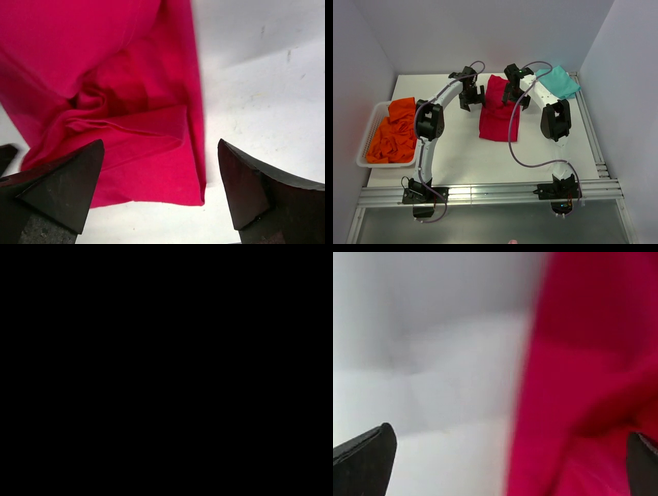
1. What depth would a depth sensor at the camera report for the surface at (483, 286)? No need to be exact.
15 centimeters
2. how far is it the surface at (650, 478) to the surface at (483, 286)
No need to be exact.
9 centimeters
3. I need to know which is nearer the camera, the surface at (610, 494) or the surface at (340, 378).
the surface at (340, 378)
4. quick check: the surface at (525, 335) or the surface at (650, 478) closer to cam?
the surface at (650, 478)
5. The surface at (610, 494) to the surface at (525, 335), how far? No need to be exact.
10 centimeters
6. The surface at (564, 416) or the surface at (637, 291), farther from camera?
the surface at (564, 416)
